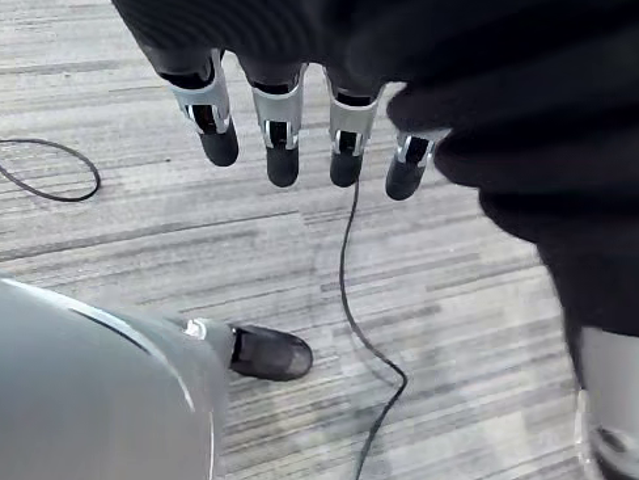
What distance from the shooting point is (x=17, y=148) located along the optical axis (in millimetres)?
621

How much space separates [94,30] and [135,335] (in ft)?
2.26

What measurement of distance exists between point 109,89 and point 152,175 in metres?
0.16

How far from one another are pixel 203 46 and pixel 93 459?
0.415ft

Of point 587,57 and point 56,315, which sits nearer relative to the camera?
point 587,57

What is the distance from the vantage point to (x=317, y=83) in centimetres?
71.9

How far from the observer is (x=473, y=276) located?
24.45 inches

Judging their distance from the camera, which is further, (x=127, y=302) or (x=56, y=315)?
(x=127, y=302)

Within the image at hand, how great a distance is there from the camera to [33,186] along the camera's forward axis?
23.78 inches

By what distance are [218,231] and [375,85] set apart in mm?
497

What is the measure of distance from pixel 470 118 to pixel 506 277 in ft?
1.99

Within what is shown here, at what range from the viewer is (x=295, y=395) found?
537 mm

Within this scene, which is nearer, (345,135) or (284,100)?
(284,100)

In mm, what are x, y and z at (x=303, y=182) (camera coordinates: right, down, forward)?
(-24, -91, 650)

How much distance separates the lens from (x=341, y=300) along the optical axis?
1.929 ft

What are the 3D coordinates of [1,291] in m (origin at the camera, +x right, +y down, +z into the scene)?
(-0.100, 0.017, 0.137)

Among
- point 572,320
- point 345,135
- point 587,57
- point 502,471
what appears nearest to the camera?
point 587,57

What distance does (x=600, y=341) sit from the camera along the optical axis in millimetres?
118

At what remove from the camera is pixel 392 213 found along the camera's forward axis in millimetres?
646

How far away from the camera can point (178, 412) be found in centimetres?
19.4

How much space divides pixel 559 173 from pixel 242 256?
1.760 ft

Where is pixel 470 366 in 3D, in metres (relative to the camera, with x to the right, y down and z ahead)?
(0.230, 0.192, 0.569)

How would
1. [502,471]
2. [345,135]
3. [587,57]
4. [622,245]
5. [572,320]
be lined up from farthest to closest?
1. [502,471]
2. [345,135]
3. [572,320]
4. [622,245]
5. [587,57]
